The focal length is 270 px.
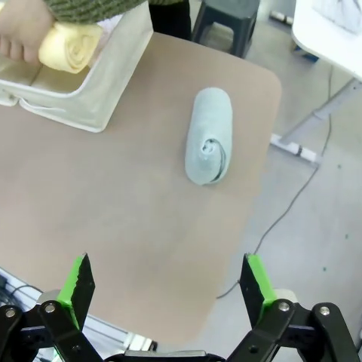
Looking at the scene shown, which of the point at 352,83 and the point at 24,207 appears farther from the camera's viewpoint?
the point at 352,83

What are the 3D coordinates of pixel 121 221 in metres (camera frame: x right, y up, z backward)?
(-0.107, -0.073, -0.484)

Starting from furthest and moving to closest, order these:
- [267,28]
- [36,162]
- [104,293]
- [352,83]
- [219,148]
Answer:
[267,28] > [352,83] > [36,162] > [104,293] > [219,148]

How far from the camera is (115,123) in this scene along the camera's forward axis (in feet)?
1.684

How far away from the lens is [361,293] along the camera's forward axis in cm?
133.5

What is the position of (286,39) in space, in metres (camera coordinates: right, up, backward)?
(0.731, 0.962, -1.609)

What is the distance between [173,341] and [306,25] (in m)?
0.803

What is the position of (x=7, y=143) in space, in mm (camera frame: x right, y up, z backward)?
(-368, 84, -501)

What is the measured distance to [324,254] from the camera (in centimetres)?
137.2

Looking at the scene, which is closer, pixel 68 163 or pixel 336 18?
pixel 68 163

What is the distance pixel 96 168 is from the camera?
0.498 meters

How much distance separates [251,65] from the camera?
545 millimetres

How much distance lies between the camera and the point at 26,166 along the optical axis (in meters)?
0.494

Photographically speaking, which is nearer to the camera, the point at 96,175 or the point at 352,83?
the point at 96,175

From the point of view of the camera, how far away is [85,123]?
476 mm

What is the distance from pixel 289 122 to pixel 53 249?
56.55 inches

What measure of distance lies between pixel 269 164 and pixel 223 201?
41.39 inches

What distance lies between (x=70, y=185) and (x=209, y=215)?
0.266 m

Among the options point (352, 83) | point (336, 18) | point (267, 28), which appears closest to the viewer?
point (336, 18)

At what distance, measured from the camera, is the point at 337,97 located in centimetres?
84.0

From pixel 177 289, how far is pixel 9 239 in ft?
1.147

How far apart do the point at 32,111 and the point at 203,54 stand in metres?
0.382

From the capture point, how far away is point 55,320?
8.5cm
